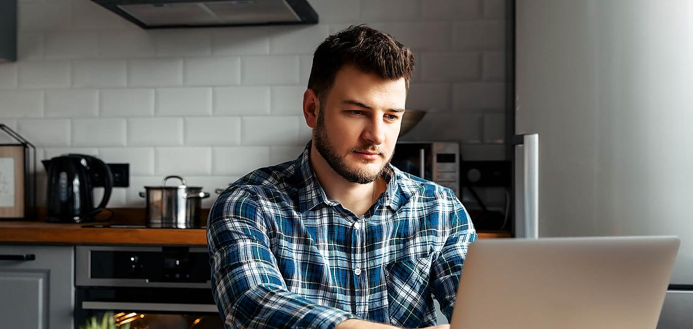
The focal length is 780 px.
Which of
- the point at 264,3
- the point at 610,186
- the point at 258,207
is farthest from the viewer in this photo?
the point at 264,3

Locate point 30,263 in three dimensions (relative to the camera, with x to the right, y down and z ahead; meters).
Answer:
(-1.07, 0.33, 2.57)

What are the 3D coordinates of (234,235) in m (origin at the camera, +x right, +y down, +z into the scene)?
(-0.20, 0.13, 1.37)

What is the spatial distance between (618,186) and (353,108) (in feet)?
3.97

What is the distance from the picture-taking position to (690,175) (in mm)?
2367

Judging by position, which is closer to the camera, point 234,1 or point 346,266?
point 346,266

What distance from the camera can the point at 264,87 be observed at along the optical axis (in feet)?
10.4

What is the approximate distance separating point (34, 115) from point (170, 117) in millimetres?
596

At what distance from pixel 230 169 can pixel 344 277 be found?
5.65 ft

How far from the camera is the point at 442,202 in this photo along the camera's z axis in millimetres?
1639

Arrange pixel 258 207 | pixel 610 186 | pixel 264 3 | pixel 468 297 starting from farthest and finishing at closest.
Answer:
pixel 264 3, pixel 610 186, pixel 258 207, pixel 468 297

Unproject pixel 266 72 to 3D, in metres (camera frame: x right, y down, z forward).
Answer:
(-0.32, -0.38, 3.16)

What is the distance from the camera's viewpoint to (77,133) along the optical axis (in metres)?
3.21

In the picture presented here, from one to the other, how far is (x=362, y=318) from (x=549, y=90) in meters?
1.25

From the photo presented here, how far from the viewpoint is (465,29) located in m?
3.09

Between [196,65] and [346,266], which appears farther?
[196,65]

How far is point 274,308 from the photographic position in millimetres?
1207

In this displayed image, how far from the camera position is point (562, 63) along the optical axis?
96.6 inches

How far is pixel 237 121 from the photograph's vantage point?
3159 mm

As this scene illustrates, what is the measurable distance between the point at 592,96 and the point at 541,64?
186mm

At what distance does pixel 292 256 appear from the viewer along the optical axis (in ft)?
4.89

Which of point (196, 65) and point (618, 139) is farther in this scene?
point (196, 65)

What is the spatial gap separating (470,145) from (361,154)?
1634 mm
